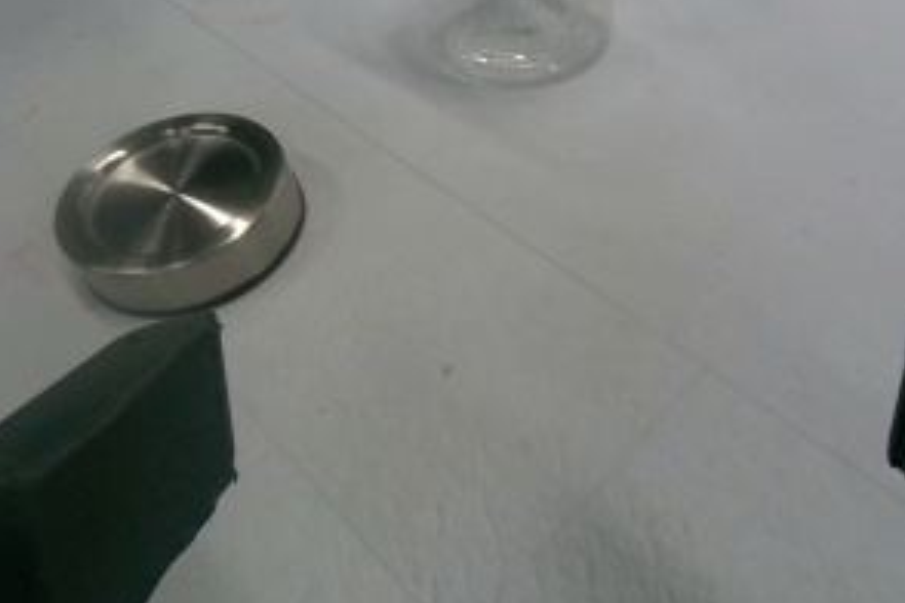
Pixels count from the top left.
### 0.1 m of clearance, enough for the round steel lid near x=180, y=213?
Yes

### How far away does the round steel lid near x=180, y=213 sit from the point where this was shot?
The round steel lid near x=180, y=213 sits about 20.0 cm away.

